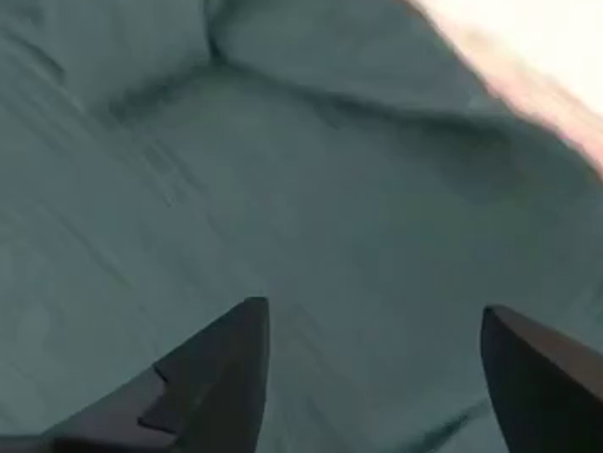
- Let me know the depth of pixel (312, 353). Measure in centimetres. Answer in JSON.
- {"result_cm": 21}
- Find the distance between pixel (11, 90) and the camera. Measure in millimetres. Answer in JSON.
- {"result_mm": 211}
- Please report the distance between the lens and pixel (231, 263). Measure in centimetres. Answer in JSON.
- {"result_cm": 21}
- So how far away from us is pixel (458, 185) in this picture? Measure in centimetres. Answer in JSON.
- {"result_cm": 19}
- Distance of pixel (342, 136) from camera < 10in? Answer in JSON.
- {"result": true}
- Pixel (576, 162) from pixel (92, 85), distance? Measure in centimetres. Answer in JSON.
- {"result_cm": 17}
